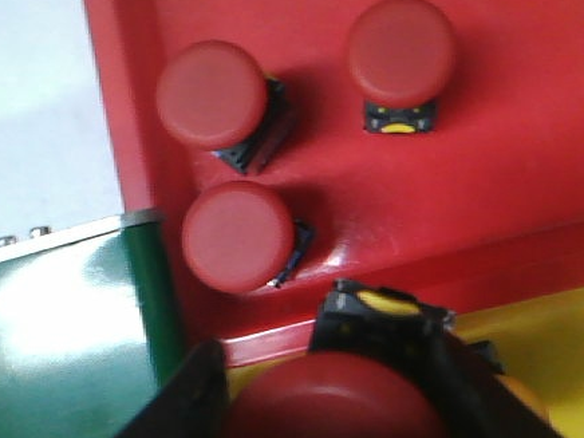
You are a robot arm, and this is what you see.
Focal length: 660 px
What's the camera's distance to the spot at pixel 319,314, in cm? About 10.9 cm.
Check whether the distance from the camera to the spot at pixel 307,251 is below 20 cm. No.
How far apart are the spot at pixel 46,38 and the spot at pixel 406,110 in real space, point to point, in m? About 0.183 m.
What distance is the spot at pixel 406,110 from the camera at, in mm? About 253 mm.
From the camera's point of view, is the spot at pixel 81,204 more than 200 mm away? Yes.
